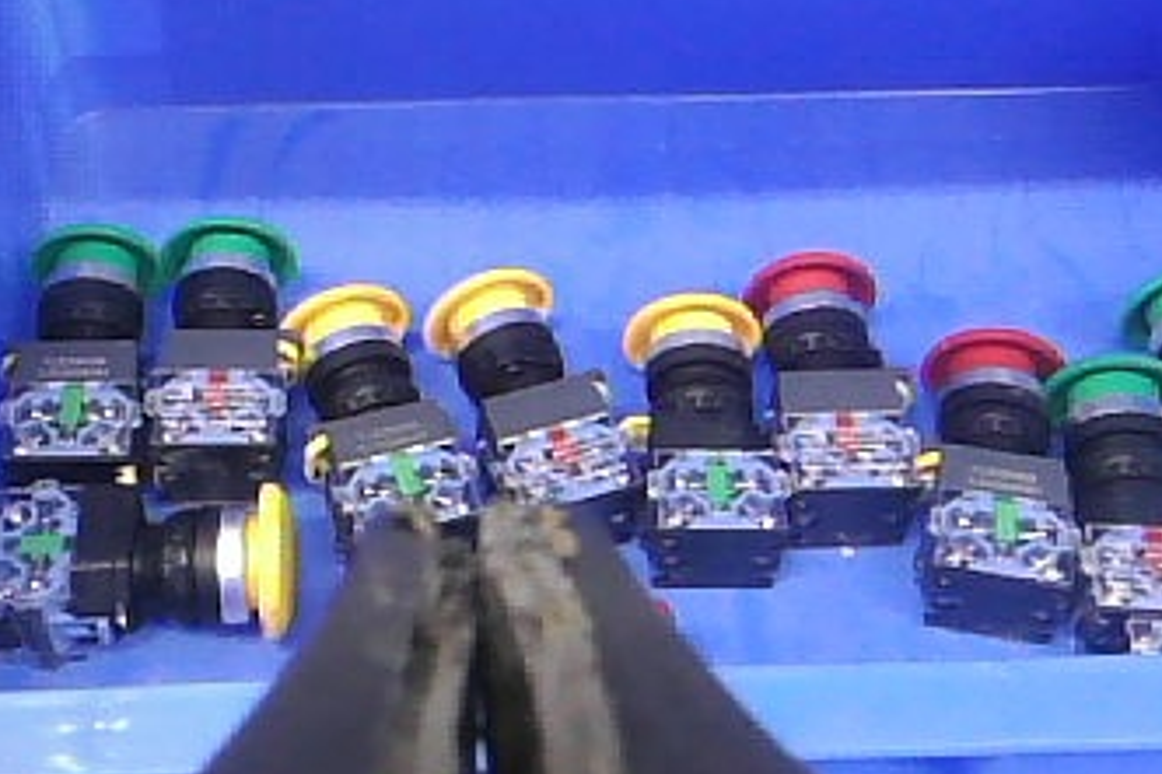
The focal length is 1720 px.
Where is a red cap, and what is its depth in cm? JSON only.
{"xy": [995, 344], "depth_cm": 46.6}
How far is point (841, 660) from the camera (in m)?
0.431
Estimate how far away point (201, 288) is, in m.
0.472
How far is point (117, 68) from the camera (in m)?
0.549
